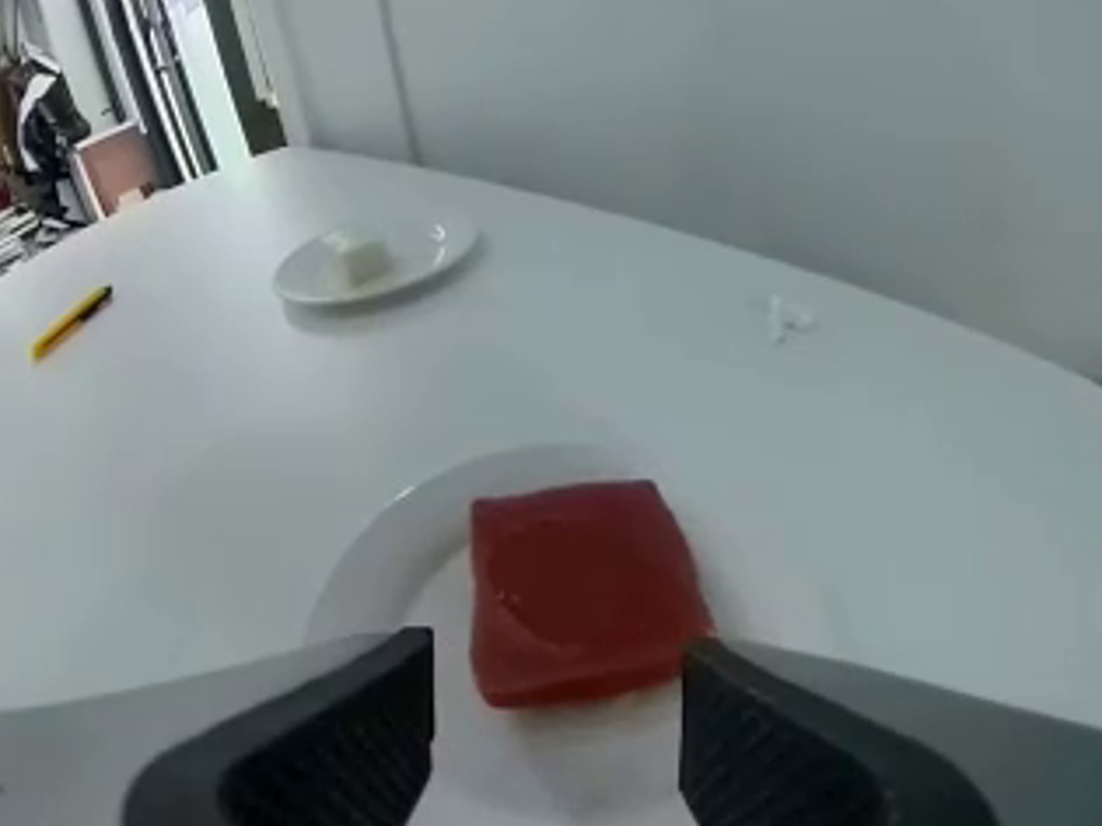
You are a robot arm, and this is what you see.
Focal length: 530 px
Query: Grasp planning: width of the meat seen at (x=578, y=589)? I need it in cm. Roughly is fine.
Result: About 6 cm, judging by the image.
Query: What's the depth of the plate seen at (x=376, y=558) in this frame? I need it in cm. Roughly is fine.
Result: It's roughly 17 cm from the lens.
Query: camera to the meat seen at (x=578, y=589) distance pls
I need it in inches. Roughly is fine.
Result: Somewhere near 5 in.
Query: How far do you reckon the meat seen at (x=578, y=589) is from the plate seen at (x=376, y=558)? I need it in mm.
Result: Best guess: 78 mm.
